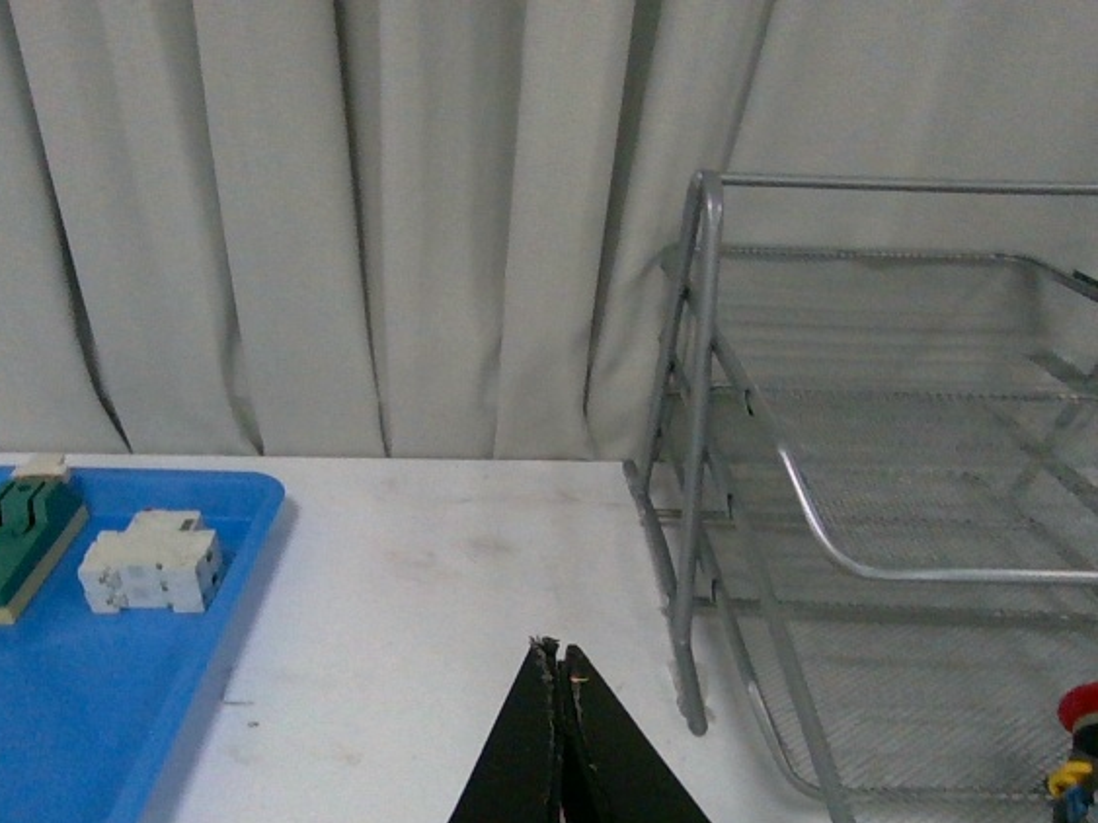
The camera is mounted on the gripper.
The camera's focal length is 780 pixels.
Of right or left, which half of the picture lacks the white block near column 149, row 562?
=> Right
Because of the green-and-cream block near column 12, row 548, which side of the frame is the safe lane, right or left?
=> Right
